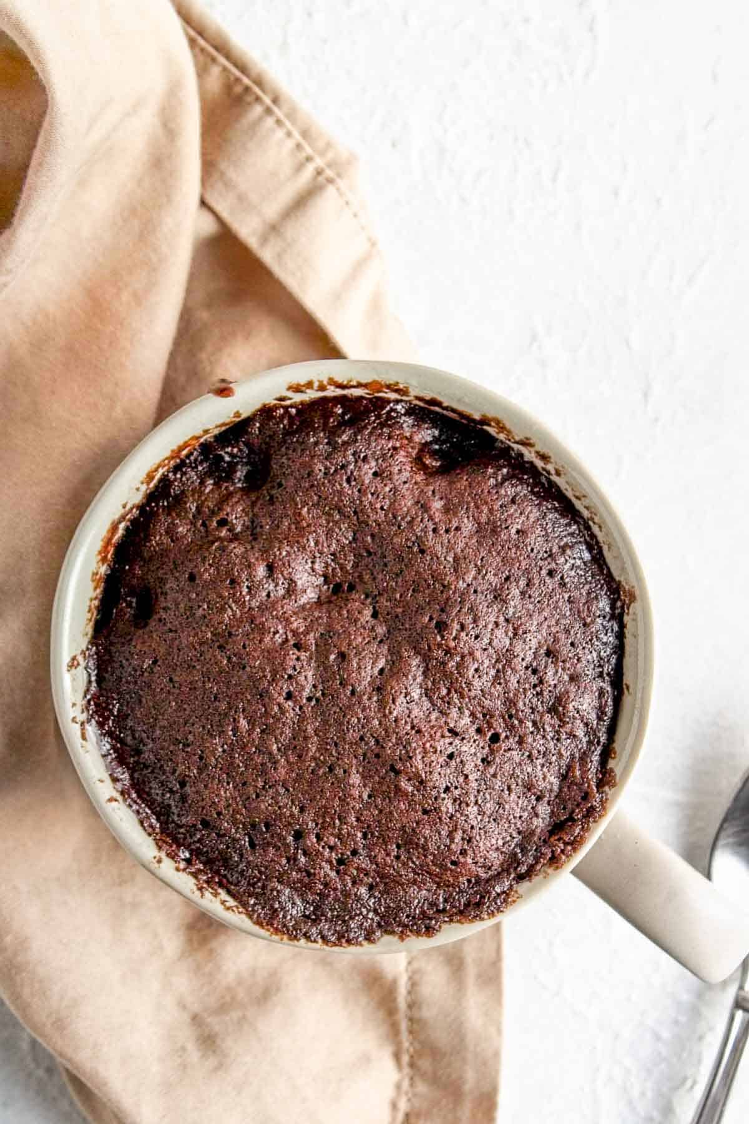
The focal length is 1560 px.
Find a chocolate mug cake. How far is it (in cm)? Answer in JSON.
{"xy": [361, 667], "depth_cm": 24.4}
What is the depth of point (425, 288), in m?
0.287
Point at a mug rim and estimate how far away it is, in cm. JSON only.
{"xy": [244, 404], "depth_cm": 24.3}
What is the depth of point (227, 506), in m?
0.244
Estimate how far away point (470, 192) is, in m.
0.287
